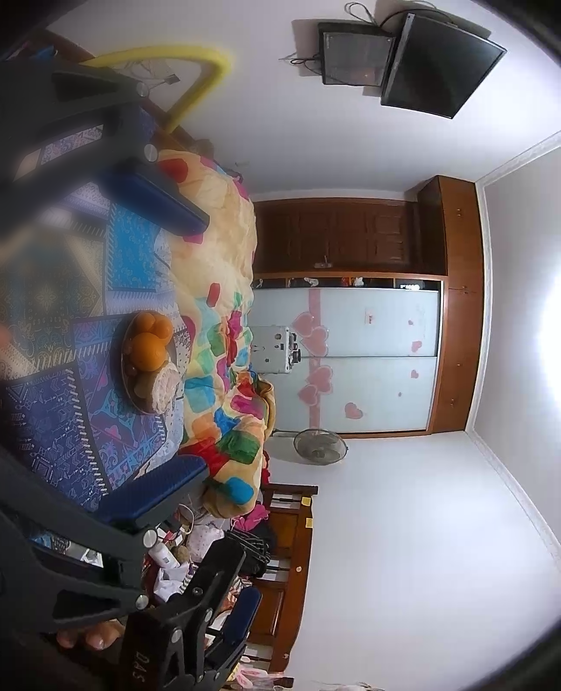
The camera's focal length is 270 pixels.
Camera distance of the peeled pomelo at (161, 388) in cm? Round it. The photo places the peeled pomelo at (161, 388) at a depth of 40 centimetres.
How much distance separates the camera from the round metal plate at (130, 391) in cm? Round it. The round metal plate at (130, 391) is at a depth of 40 centimetres.
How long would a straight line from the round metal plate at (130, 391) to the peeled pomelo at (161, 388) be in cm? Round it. The 3D distance between the round metal plate at (130, 391) and the peeled pomelo at (161, 388) comes to 6 centimetres.
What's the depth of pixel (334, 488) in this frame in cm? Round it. Looking through the camera, pixel (334, 488) is about 175 centimetres away.
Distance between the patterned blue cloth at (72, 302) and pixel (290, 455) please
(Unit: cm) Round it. The Euclidean distance from the patterned blue cloth at (72, 302) to pixel (290, 455) measures 222 centimetres.
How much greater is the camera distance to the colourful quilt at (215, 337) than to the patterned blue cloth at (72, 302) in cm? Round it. From the camera, the colourful quilt at (215, 337) is more distant than the patterned blue cloth at (72, 302) by 63 centimetres.
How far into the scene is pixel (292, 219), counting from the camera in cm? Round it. Along the camera's viewing axis, pixel (292, 219) is 266 centimetres out.
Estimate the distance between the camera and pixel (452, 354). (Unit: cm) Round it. The camera's distance to pixel (452, 354) comes out to 212 centimetres.
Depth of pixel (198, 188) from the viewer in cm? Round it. Pixel (198, 188) sits 70 centimetres from the camera.
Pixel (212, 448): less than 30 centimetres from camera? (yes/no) No.
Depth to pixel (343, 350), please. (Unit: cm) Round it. The estimated depth of pixel (343, 350) from the camera is 230 centimetres.
